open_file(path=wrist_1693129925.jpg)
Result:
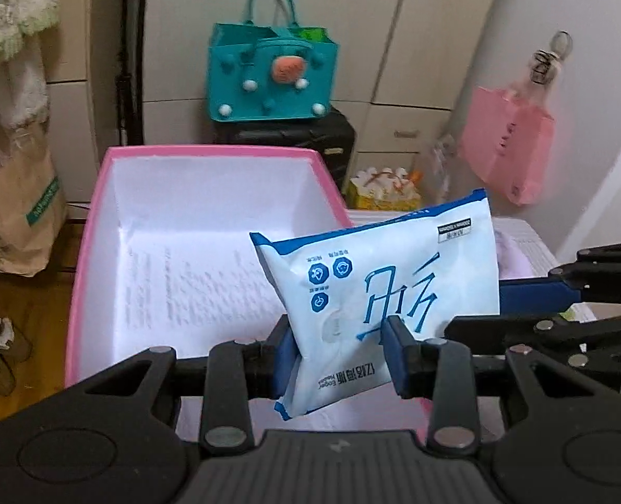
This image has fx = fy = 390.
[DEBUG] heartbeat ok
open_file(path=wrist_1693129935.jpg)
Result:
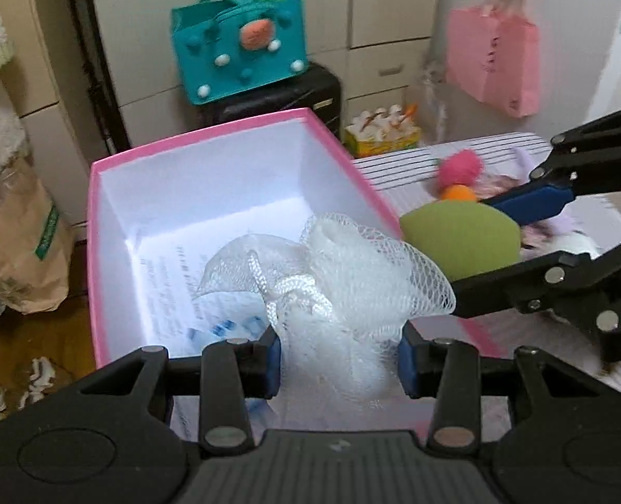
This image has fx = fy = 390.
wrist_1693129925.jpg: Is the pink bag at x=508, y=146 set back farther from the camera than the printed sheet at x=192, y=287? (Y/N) Y
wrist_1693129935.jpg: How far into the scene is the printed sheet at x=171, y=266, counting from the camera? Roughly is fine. 36 cm
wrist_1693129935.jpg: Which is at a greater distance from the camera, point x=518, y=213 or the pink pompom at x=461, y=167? the pink pompom at x=461, y=167
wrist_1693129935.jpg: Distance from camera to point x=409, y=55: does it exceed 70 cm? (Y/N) Y
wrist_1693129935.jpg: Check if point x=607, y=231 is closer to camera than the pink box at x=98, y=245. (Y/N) N
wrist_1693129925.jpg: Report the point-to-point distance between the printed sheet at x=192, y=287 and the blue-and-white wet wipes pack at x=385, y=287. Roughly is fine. 26 cm
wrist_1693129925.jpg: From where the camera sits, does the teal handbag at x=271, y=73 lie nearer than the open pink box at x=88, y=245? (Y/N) N
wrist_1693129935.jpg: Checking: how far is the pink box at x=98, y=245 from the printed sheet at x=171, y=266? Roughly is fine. 11 cm
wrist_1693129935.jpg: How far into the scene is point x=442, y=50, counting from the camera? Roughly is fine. 114 cm
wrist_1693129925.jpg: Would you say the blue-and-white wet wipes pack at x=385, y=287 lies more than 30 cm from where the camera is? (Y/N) N
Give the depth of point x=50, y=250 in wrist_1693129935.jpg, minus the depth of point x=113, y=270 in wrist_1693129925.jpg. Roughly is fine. 54 cm
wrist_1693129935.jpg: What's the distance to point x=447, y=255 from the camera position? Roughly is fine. 15 cm
